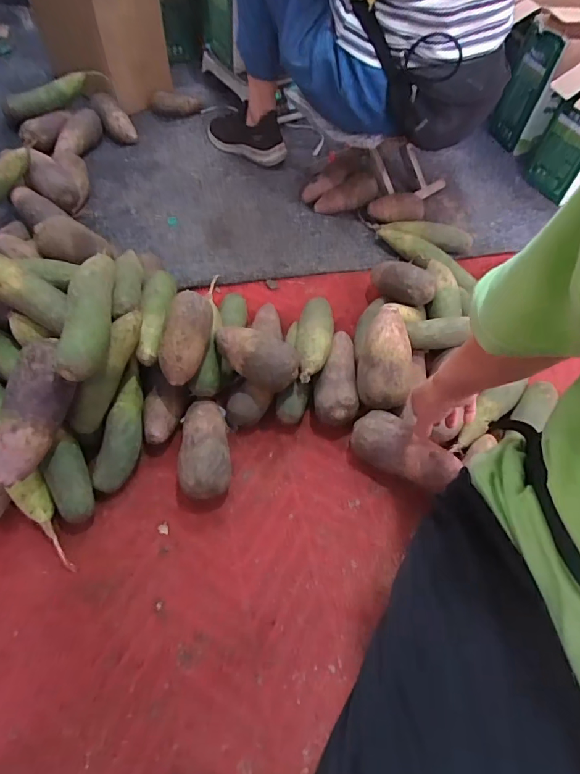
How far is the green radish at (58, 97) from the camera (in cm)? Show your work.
Edges: (3, 111), (108, 79)
Actual span ≈ 27.4 cm
Span in pixels = sqrt((108 - 3)^2 + (111 - 79)^2) = 110 px
Focal length ≈ 450 px
Distance = focal length * actual span / span in pixels = 450 * 27.4 / 110 = 112.1 cm
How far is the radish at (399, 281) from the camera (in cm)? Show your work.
Edges: (371, 275), (436, 290)
Actual span ≈ 11.6 cm
Span in pixels = sqrt((436 - 371)^2 + (290 - 275)^2) = 67 px
Distance = focal length * actual span / span in pixels = 450 * 11.6 / 67 = 77.9 cm
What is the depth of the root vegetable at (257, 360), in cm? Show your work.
Edges: (216, 341), (298, 374)
Actual span ≈ 13.0 cm
Span in pixels = sqrt((298 - 216)^2 + (374 - 341)^2) = 88 px
Distance = focal length * actual span / span in pixels = 450 * 13.0 / 88 = 66.5 cm
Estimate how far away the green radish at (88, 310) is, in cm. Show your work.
Edges: (99, 253), (76, 382)
Actual span ≈ 17.4 cm
Span in pixels = sqrt((99 - 76)^2 + (382 - 253)^2) = 131 px
Distance = focal length * actual span / span in pixels = 450 * 17.4 / 131 = 59.8 cm
